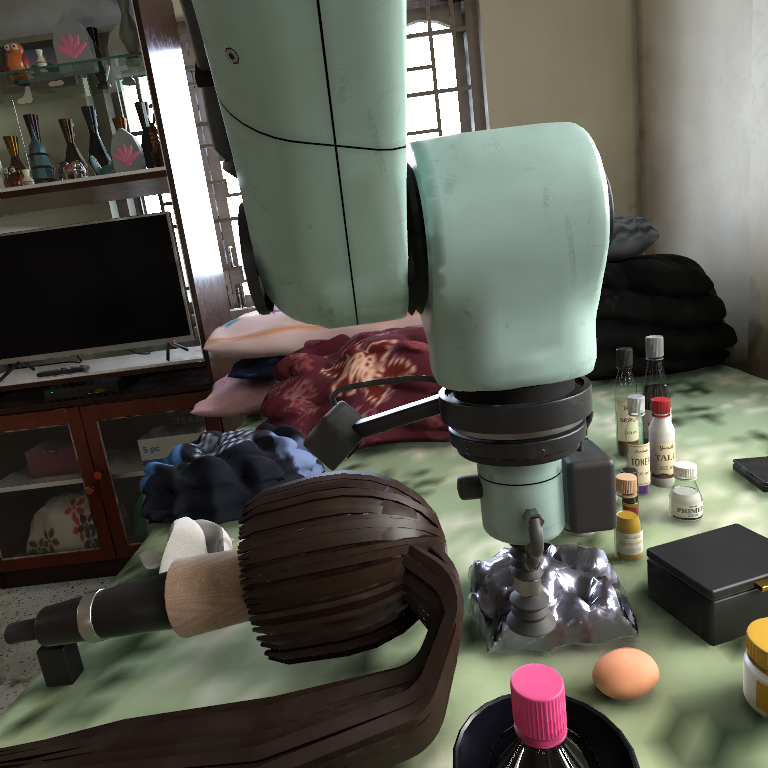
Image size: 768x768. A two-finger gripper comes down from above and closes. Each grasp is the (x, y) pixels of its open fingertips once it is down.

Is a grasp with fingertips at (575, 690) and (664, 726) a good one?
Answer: No

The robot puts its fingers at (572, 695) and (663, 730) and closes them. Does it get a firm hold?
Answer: No

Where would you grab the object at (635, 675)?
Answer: [[583, 673], [671, 702]]

